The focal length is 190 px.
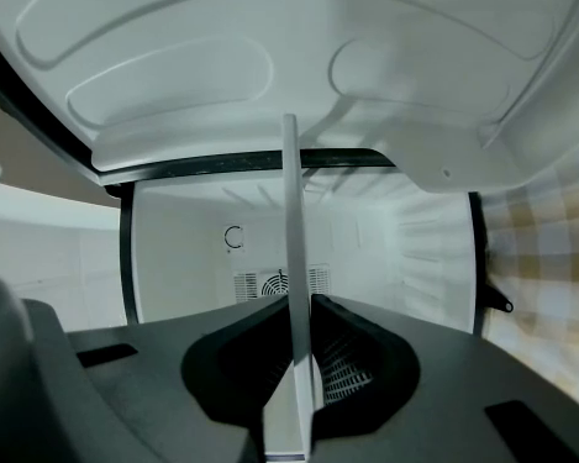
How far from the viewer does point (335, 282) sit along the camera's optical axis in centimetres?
36.4

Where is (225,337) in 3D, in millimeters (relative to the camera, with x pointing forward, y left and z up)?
(63, 23, -38)

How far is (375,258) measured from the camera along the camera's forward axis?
14.12 inches

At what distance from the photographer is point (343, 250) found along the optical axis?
360mm

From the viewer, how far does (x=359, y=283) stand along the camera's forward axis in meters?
0.363

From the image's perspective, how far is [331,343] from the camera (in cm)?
8.9

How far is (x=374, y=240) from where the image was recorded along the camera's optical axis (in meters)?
0.356

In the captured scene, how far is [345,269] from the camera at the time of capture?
0.363 m

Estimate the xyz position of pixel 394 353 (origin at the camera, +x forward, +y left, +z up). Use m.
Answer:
(0.052, -0.033, -0.041)

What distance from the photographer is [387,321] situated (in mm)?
71

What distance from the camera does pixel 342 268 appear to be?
36.3cm
